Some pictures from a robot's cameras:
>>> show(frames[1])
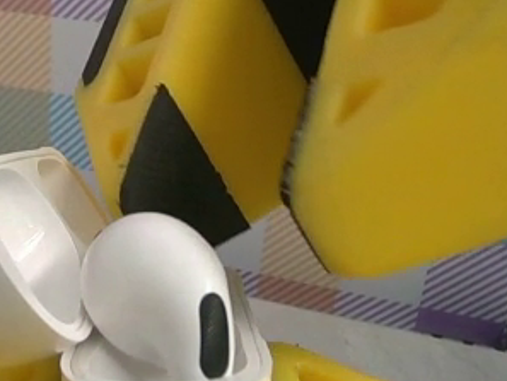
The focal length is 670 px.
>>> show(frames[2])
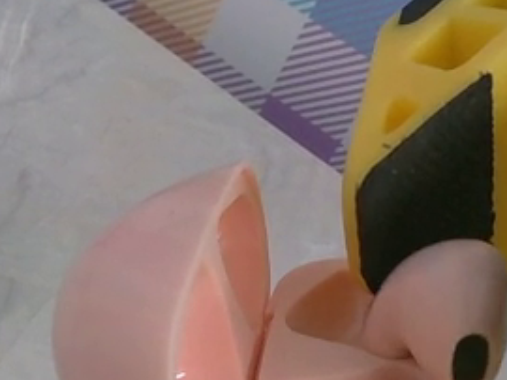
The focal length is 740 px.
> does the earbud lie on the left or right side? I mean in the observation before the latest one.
left
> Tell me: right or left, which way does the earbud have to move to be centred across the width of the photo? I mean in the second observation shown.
left
